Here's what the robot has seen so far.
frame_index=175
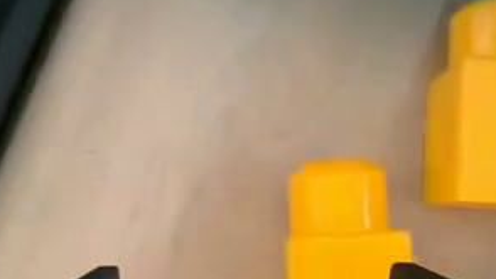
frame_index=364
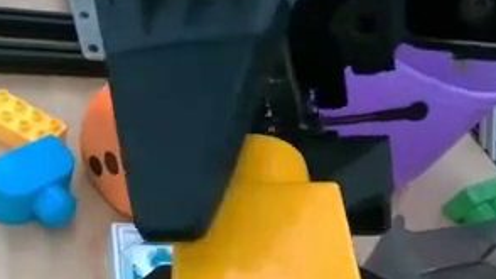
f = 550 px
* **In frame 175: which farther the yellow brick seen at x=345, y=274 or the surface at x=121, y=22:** surface at x=121, y=22
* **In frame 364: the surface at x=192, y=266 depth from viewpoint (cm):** 8.9
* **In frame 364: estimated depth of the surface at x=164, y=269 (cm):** 10.0
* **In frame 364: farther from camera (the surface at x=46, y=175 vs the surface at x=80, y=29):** surface at x=80, y=29
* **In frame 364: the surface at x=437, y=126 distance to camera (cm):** 44.3
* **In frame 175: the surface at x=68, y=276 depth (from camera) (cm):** 16.8
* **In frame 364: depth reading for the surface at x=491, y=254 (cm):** 49.6
